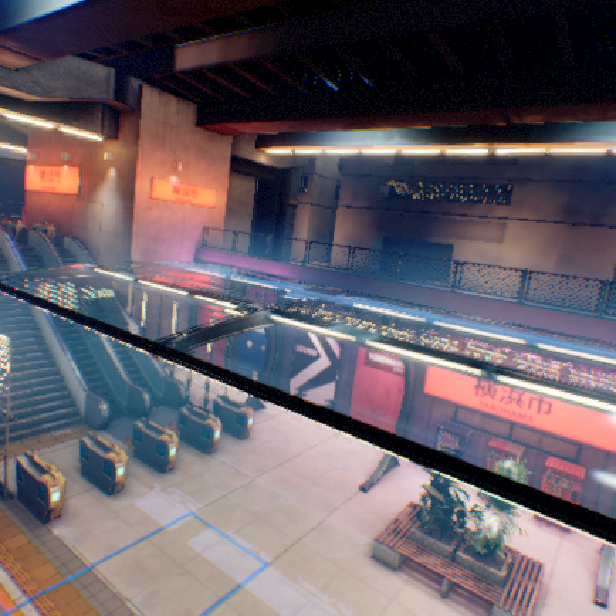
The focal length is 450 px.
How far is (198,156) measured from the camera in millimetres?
25526

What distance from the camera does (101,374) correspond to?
20919mm

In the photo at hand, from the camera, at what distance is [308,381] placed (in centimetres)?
2241

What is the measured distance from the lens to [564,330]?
16224 mm

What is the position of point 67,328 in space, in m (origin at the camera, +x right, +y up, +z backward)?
(-11.70, -0.98, -21.61)

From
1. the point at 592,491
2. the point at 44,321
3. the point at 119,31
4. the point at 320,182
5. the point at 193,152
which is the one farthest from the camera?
the point at 320,182

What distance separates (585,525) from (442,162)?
39755 millimetres

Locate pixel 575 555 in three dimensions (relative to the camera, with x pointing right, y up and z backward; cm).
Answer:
(820, -760, -1447)

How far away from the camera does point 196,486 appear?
598 inches

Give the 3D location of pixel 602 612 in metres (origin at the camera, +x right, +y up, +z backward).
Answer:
(7.62, -7.89, -12.27)

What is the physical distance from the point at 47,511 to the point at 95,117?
18342 millimetres

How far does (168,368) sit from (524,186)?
29.3 metres

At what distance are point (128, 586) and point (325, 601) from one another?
15.6 ft

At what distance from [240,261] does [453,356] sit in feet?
60.1

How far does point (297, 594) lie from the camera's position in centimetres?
1133

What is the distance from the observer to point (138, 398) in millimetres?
19556

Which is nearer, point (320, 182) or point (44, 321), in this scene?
point (44, 321)

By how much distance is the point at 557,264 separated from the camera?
34.5m

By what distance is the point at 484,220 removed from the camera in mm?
37172

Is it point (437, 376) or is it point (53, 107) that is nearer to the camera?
point (437, 376)

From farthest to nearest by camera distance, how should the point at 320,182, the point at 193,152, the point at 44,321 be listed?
the point at 320,182, the point at 193,152, the point at 44,321

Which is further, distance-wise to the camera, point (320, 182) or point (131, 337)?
point (320, 182)

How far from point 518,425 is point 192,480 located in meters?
12.0
